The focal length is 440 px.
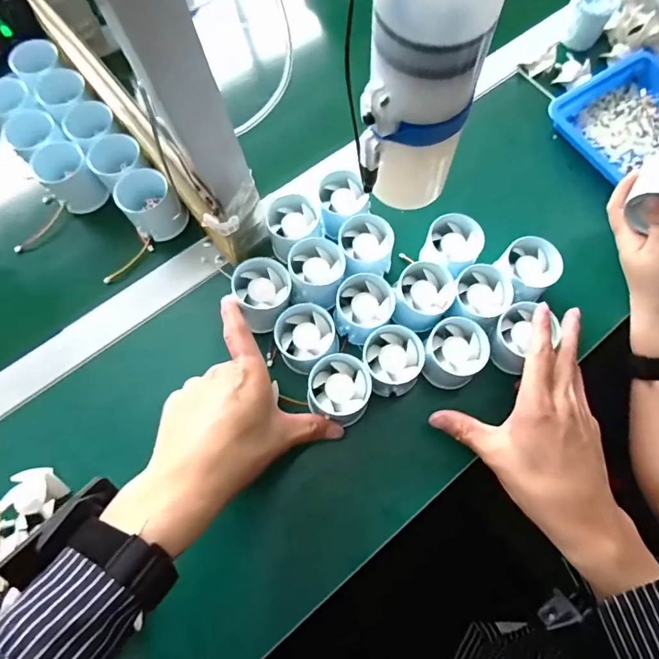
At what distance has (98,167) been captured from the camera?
1.506ft

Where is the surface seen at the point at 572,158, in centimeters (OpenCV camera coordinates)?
(28.2, -19.8, 47.4)

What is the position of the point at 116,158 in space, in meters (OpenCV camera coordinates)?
(-0.221, -0.180, 0.468)

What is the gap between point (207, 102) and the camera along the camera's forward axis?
11.60 inches

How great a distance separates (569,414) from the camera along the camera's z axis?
1.053ft

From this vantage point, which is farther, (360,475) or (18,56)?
(18,56)

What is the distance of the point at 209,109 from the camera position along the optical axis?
0.300 m

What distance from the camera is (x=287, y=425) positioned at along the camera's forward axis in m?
0.350

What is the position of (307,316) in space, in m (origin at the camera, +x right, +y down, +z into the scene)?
(-0.019, -0.012, 0.403)

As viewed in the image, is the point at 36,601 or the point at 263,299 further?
the point at 263,299

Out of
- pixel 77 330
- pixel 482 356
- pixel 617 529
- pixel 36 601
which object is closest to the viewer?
pixel 36 601

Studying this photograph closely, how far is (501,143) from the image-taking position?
1.634ft

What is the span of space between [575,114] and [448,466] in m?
0.437

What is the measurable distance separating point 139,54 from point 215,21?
1.875ft

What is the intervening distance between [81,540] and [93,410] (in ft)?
0.762

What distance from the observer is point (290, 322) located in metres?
0.395

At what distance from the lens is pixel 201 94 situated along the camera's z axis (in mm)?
288

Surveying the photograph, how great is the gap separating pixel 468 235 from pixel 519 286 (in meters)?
0.069

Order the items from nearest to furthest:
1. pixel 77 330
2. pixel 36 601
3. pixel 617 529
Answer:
pixel 36 601, pixel 617 529, pixel 77 330

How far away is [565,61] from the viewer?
0.511m

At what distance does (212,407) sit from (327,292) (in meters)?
0.141

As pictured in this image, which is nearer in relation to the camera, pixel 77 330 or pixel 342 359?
pixel 342 359

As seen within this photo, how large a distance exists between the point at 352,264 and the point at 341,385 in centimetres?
11.3
